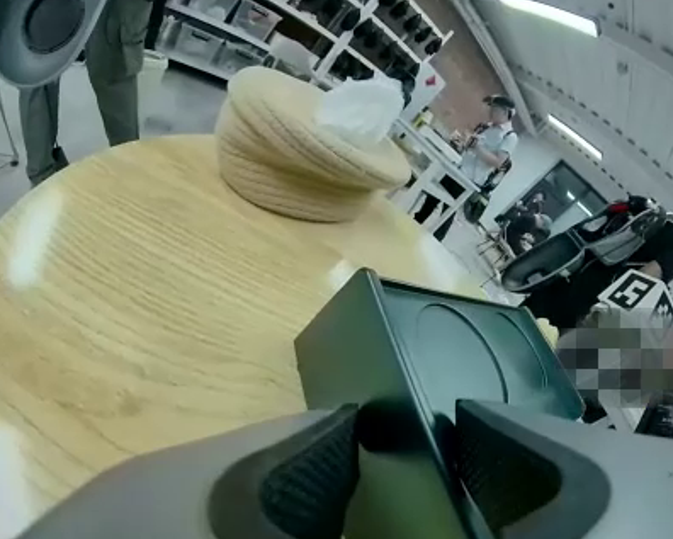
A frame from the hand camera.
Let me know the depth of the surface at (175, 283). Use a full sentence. The camera is separated from the surface at (175, 283) by 160 millimeters.
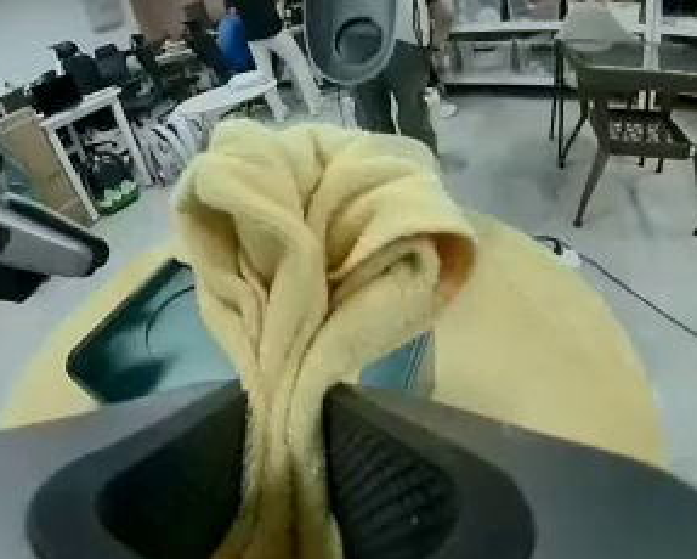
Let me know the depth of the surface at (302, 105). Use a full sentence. The camera is separated from the surface at (302, 105) by 3503 millimeters.
